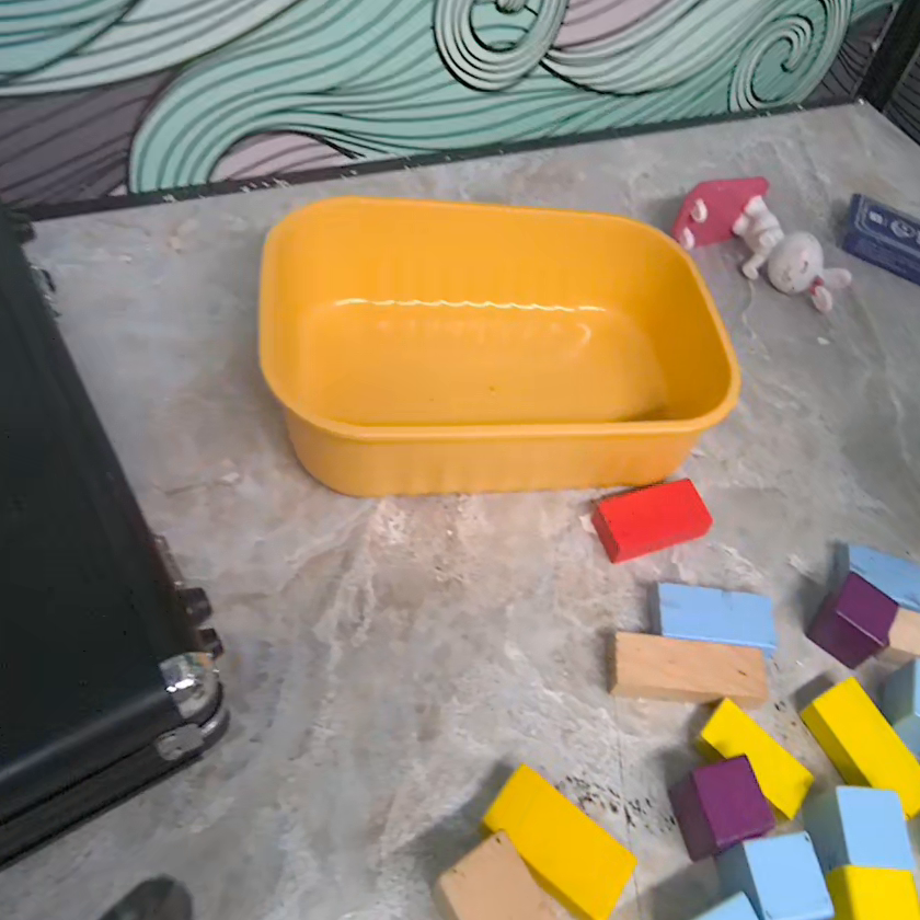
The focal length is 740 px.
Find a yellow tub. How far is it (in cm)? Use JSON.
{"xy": [493, 347], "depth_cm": 45.8}
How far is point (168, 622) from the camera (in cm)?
26.1
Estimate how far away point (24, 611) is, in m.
0.25
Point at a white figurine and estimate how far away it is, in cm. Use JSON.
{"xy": [792, 252], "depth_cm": 53.4}
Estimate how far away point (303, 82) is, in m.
0.52
